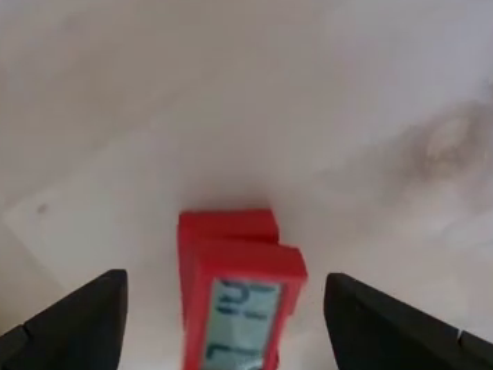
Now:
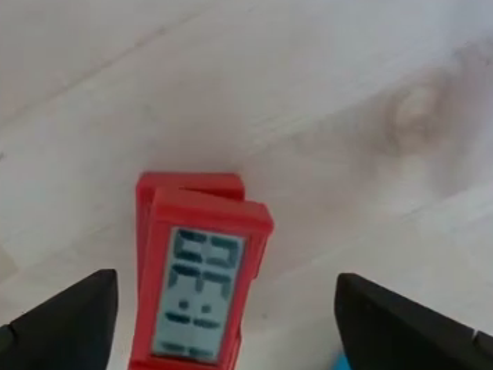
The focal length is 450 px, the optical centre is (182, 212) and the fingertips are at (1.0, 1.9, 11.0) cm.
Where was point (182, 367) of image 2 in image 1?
out of view
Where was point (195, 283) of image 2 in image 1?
[236, 320]
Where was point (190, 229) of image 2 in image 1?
[230, 279]
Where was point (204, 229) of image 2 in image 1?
[243, 279]
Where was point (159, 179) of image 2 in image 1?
[198, 222]
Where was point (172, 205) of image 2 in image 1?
[213, 260]
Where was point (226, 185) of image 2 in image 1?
[261, 229]
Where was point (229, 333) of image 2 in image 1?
[268, 358]
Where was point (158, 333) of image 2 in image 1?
[205, 360]
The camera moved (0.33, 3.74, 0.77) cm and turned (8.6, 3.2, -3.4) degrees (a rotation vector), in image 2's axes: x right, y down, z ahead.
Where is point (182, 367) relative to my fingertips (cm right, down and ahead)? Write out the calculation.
Match in image 1: out of view, so can't triangulate
Depth by eye ~ 14.2 cm
Right of the camera = (x - centre x) * depth / focal length = (182 - 182) * 14.2 / 450 = 0.0 cm
Down from the camera = (y - centre y) * depth / focal length = (367 - 212) * 14.2 / 450 = 4.9 cm
From the fingertips = (right, down, depth) - fingertips = (0.0, 4.9, 14.2) - (1.0, 1.9, 11.0) = (-1.0, 3.0, 3.2) cm
Would closing now pinch that exact spot? no
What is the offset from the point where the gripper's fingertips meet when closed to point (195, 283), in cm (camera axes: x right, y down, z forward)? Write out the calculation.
Match in image 1: (236, 320)
Lens distortion: small
With the camera's turn undone = (236, 320) rotated by (-8.6, -3.2, 3.4) degrees = (204, 396)
Parallax in y = 396 - 283 = 113 px
Pixels from centre = 396 - 212 = 184 px
Depth = (focal length * move down - pixels from centre * move ahead) / parallax = (450 * 3.74 - 184 * 0.77) / 113 = (1683 - 141.68) / 113 = 1541.32 / 113 = 13.6 cm
Right of the camera = (x - centre x) * depth / focal length = (195 - 182) * 13.6 / 450 = 0.4 cm
Down from the camera = (y - centre y) * depth / focal length = (283 - 212) * 13.6 / 450 = 2.1 cm
From the fingertips = (right, down, depth) - fingertips = (0.4, 2.1, 13.6) - (1.0, 1.9, 11.0) = (-0.6, 0.2, 2.6) cm
Would closing now pinch that exact spot? no
